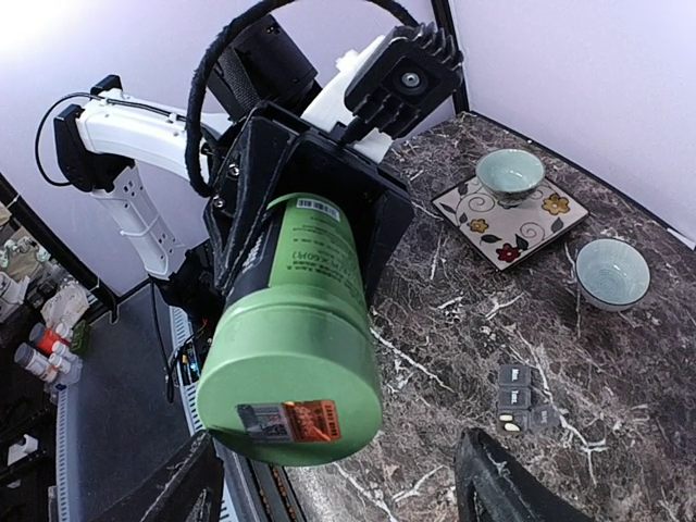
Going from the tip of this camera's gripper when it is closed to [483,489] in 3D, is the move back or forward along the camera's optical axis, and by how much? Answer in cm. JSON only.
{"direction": "back", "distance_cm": 1.9}

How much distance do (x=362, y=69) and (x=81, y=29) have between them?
2.102ft

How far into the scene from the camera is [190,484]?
7.2cm

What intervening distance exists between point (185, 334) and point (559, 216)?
697mm

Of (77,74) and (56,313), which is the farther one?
(56,313)

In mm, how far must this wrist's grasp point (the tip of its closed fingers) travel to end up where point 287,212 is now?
91

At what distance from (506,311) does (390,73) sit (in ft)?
1.42

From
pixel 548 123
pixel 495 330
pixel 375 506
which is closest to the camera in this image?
pixel 375 506

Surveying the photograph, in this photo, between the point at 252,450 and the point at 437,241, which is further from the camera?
the point at 437,241

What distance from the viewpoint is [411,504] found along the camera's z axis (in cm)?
36.3

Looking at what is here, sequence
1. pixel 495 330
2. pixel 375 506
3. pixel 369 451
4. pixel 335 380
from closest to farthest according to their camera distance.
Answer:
pixel 335 380, pixel 375 506, pixel 369 451, pixel 495 330

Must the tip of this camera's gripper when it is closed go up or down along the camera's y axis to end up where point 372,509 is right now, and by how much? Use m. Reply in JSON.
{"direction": "down", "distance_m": 0.240}

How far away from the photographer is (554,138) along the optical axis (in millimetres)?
657

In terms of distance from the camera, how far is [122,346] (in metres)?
0.70

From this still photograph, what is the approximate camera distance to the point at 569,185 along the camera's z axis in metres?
0.59

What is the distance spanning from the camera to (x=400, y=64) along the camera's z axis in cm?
13.7

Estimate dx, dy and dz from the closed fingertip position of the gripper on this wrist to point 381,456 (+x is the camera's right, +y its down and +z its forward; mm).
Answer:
(53, 187, 321)

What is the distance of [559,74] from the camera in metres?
0.54

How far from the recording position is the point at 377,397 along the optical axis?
8.6 centimetres

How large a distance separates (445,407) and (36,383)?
36.36 inches

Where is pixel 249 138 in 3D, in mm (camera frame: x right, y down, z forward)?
(-39, -54, 156)

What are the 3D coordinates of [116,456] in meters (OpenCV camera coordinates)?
(-0.389, 0.343, 0.516)

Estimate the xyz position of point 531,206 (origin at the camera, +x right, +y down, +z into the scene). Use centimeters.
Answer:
(33.1, -9.5, 57.4)

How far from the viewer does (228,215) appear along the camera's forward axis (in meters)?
0.18

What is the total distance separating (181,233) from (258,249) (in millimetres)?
747

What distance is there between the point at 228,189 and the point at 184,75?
585 mm

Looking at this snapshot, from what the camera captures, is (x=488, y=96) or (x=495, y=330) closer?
(x=495, y=330)
